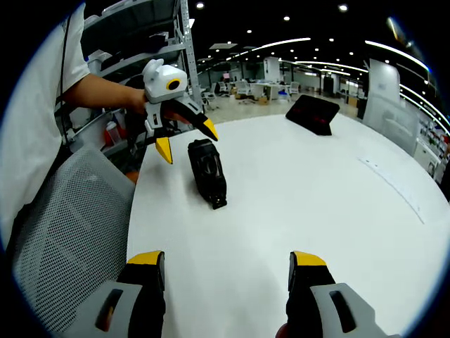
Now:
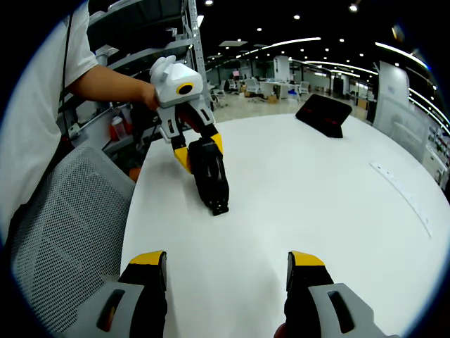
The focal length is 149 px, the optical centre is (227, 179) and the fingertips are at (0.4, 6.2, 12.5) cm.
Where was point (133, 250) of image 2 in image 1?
[135, 251]
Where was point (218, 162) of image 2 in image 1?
[216, 160]
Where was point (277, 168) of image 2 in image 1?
[269, 165]
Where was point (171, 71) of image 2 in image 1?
[161, 69]
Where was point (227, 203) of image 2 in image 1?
[225, 198]
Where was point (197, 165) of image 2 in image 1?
[196, 164]
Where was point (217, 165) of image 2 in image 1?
[215, 163]
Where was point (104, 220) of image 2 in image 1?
[107, 221]
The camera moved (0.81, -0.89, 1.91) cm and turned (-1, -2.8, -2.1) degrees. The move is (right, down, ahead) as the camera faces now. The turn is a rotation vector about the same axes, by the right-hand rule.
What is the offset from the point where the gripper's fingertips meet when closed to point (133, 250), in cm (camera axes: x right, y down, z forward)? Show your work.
In image 1: (135, 251)
Lens distortion: too large to triangulate
Depth by eye ≈ 16.7 cm
Right of the camera ≈ -13.7 cm
Down from the camera ≈ 10.3 cm
From the fingertips = (right, down, depth) - fingertips = (-13.7, 10.3, 16.7) - (0.4, 6.2, 12.5) = (-14.1, 4.1, 4.2) cm
Would closing now pinch that exact spot? no
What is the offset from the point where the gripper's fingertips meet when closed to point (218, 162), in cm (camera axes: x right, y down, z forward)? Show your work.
In image 1: (216, 160)
Lens distortion: small
With the camera's turn undone = (216, 160) rotated by (1, 2.8, 2.1) degrees = (224, 157)
Disparity in x = 224 - 218 = 6 px, too small to triangulate
Depth by eye ≈ 21.0 cm
Right of the camera = (x - centre x) × depth / focal length = (218 - 227) × 21.0 / 149 = -1.3 cm
Down from the camera = (y - centre y) × depth / focal length = (162 - 179) × 21.0 / 149 = -2.4 cm
From the fingertips = (right, down, depth) - fingertips = (-1.3, -2.4, 21.0) - (0.4, 6.2, 12.5) = (-1.7, -8.6, 8.5) cm
Would closing now pinch that exact spot? no
